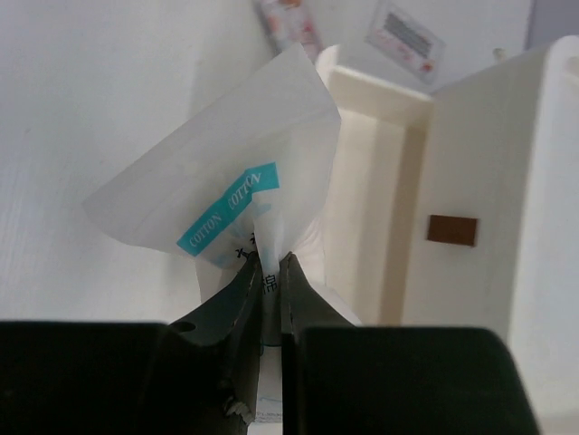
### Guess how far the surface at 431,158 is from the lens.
about 0.286 m

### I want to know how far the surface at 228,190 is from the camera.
about 0.136 m

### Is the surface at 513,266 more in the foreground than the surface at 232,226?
no

